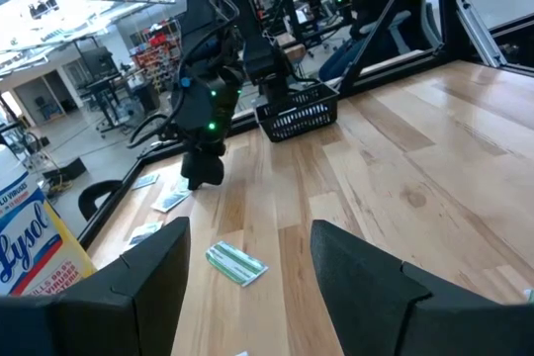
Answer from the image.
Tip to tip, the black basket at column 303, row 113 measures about 155 mm.
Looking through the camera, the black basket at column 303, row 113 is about 635 mm away.
